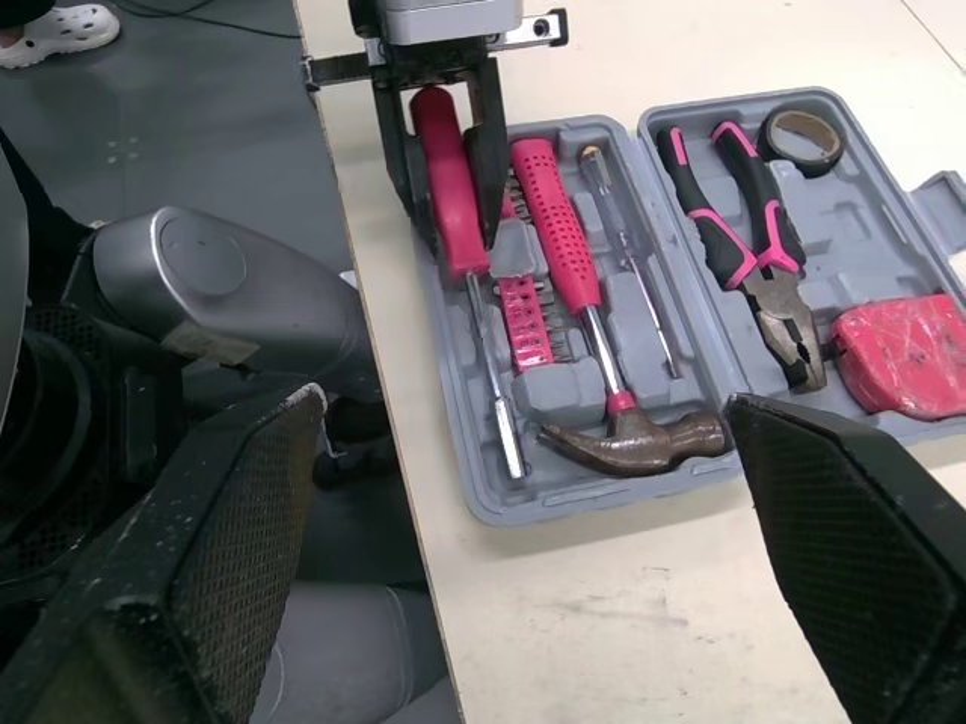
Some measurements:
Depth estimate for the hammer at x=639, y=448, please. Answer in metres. 0.236 m
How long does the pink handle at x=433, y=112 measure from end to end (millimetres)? 78 mm
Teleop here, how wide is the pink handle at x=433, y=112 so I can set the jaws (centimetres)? 1.7 cm
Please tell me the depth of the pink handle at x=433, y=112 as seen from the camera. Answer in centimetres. 24.2 cm
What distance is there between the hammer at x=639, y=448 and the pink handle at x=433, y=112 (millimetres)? 161 mm
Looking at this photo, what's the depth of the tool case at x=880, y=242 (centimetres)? 29.7 cm
